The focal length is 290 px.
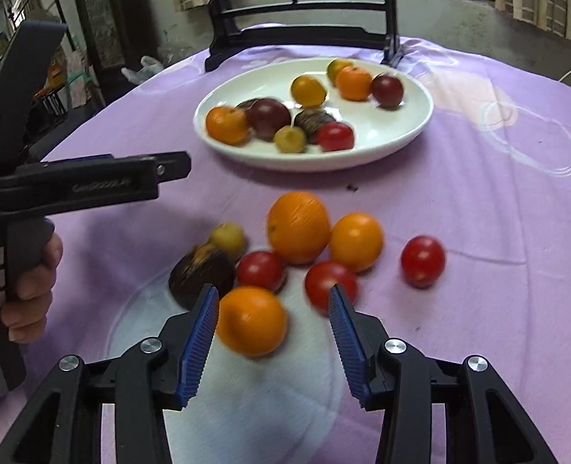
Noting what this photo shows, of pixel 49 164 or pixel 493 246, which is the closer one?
pixel 49 164

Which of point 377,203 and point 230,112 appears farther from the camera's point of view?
point 230,112

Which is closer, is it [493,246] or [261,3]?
[493,246]

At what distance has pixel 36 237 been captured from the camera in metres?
0.12

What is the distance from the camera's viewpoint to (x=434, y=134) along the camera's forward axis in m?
0.26

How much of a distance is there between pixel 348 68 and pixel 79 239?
34.7 cm

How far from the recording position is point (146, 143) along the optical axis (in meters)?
0.32

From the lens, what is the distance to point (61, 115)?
2.39m

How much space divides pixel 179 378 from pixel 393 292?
13.5 cm

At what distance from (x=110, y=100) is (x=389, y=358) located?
81.64 inches

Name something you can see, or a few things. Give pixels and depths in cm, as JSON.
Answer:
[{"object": "white oval plate", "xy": [408, 119], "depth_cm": 26.3}, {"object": "orange", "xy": [252, 320], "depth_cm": 13.6}, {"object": "dark brown fruit", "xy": [200, 276], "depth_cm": 14.6}]

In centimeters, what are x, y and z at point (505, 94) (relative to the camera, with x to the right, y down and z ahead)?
(31.6, -18.9, 28.6)

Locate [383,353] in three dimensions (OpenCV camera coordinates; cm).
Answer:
(2.9, 3.6, 7.6)

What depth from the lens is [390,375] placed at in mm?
71

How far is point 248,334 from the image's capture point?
136mm

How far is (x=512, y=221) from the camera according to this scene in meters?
0.18

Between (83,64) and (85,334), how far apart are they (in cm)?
188.9

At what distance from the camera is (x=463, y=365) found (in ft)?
0.22
